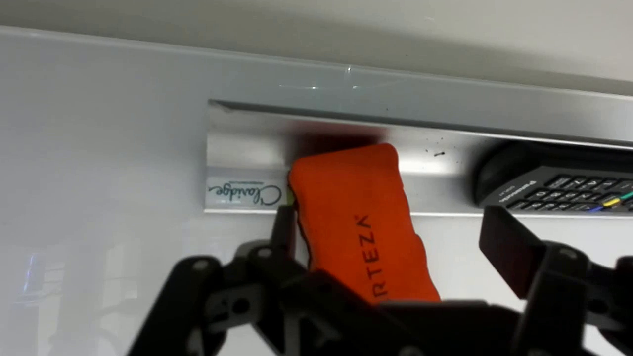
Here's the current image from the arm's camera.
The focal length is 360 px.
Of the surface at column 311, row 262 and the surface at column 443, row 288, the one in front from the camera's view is the surface at column 311, row 262.
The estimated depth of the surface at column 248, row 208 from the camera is 17.9 centimetres.
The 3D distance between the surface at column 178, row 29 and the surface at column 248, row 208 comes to 11.4 centimetres.
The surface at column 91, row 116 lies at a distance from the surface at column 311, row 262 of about 13.1 centimetres.
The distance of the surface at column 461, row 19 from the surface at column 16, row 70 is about 28.3 centimetres.
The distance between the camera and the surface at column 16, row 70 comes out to 17.5 centimetres.
